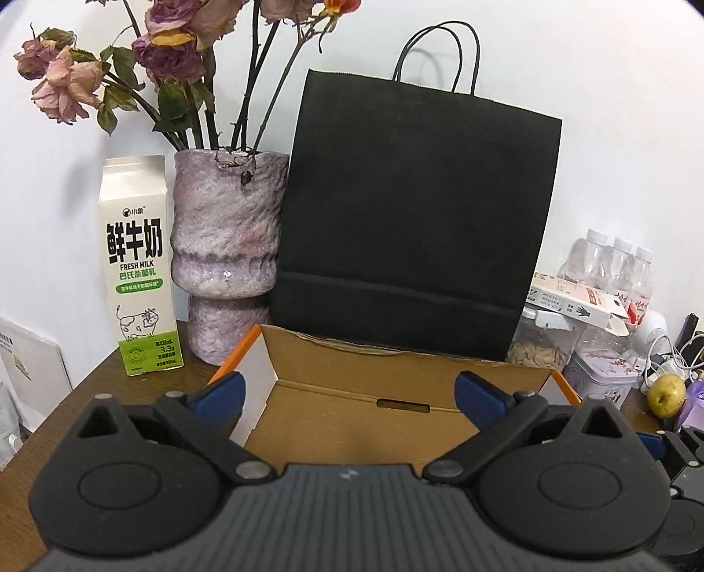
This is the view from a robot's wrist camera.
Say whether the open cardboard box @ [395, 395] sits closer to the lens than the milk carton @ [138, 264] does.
no
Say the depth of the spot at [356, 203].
About 29.4 cm.
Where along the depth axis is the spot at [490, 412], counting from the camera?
Approximately 10.5 cm.
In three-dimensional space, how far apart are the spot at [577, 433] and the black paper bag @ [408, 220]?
It's about 25.3 cm.
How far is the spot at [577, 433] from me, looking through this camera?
About 6.4 cm from the camera.
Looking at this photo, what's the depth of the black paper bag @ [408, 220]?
Depth: 29.5 cm.
